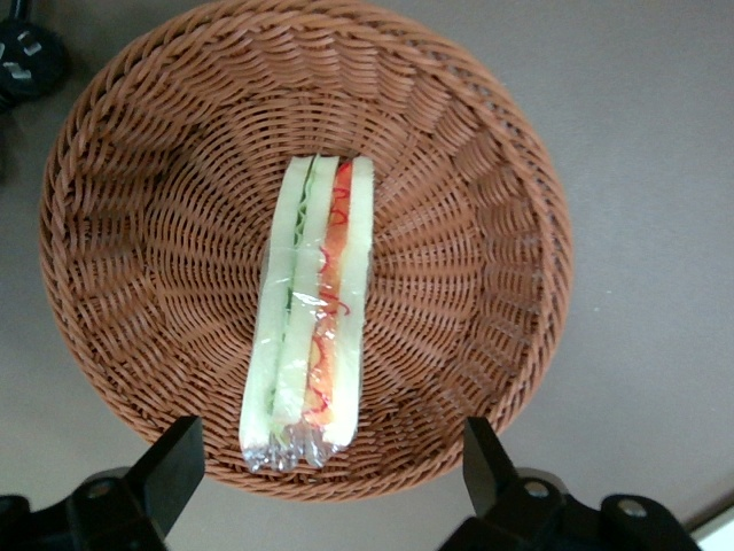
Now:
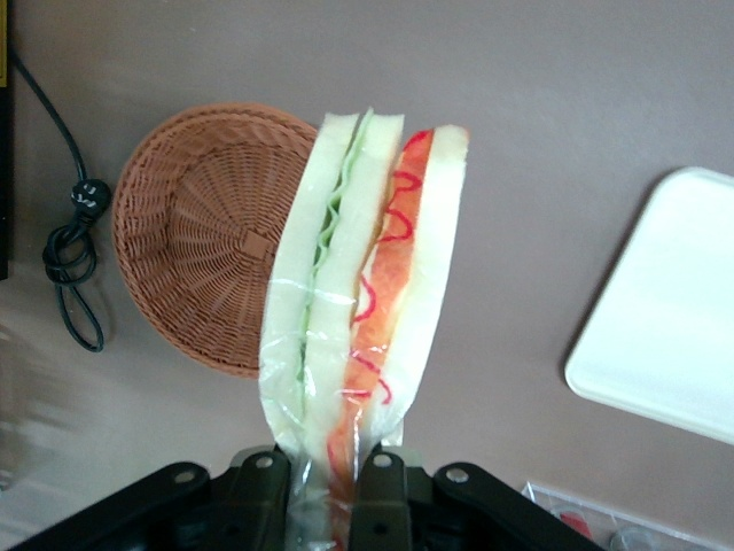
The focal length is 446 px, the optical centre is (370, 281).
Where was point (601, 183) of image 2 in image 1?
out of view
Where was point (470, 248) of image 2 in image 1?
[609, 393]
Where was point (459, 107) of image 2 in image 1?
[714, 204]
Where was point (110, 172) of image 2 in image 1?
[83, 30]
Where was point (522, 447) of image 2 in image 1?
out of view
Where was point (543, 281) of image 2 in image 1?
[670, 465]
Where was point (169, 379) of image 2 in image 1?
[51, 405]
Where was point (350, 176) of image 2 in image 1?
moved
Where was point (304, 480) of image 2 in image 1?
moved
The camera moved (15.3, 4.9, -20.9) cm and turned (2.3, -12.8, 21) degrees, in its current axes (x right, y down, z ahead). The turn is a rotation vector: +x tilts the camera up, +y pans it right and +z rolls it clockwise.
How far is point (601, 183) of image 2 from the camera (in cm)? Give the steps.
Match in image 1: out of view, so can't triangulate
Depth by eye ≈ 44.6 cm
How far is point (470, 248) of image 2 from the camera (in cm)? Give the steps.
Match in image 1: (609, 393)
Lens distortion: small
With the camera's turn undone = (609, 393) rotated by (-2.3, 12.8, -21) degrees = (793, 302)
Disparity in x = 793 - 470 = 323 px
Pixels from centre = 793 - 370 = 423 px
Depth = (focal length * move right - pixels from centre * move ahead) / disparity = (446 * 15.3 - 423 * (-20.9)) / 323 = (6823.8 - (-8840.7)) / 323 = 15664.5 / 323 = 48.5 cm
